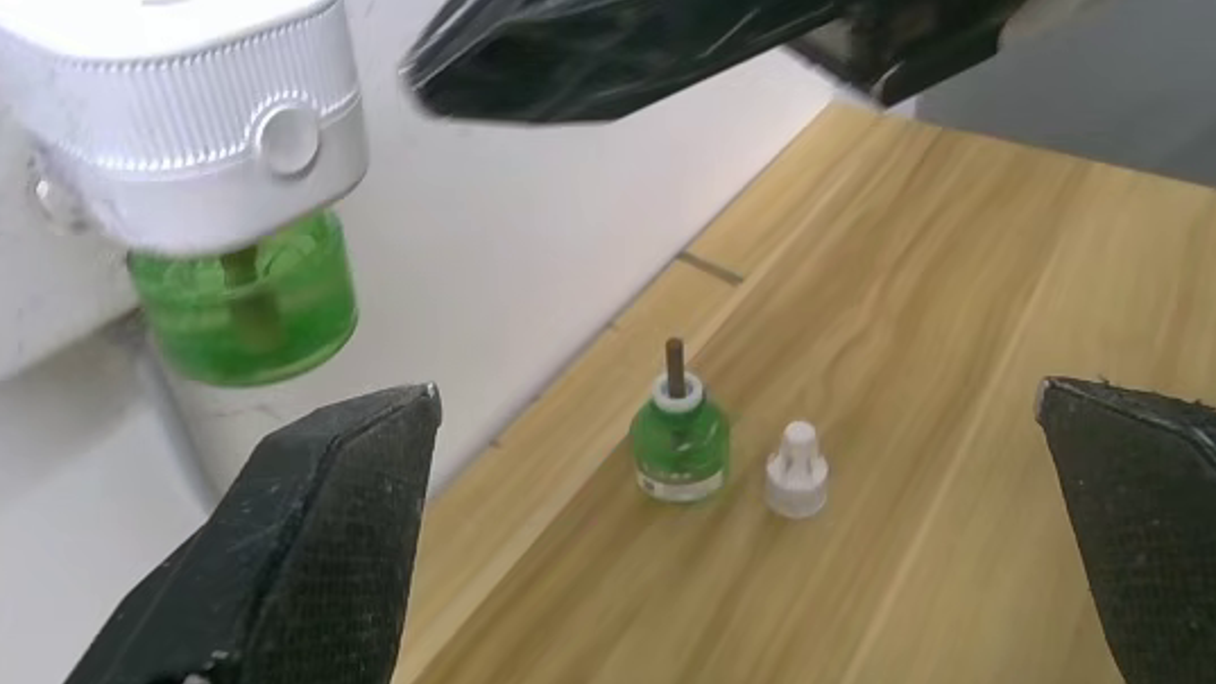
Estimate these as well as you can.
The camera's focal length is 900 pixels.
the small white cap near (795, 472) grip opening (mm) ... 26
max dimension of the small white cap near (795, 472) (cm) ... 4.3
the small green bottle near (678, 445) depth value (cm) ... 38.7
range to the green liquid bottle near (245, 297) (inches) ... 7.3
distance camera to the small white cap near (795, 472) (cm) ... 38.6
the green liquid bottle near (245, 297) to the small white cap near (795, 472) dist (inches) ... 10.0
